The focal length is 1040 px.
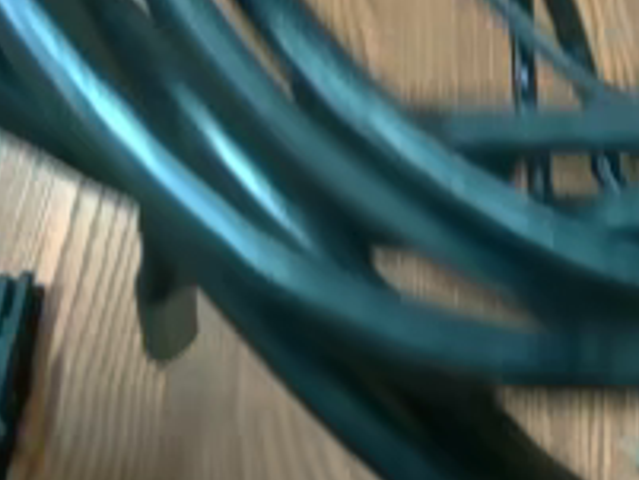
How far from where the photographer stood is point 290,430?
535mm

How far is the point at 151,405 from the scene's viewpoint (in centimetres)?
56.8

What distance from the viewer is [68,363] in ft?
1.968

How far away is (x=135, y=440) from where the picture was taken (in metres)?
0.558

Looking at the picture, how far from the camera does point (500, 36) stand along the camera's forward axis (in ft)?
2.221

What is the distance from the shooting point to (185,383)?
0.571 meters

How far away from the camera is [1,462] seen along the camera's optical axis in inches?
21.91

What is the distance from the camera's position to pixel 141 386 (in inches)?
22.72

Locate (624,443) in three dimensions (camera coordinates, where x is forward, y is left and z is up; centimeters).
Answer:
(48.1, -14.7, -9.8)

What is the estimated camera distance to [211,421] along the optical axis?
1.810 feet

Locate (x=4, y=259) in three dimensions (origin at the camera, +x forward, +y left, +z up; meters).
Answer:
(0.665, 0.192, -0.013)
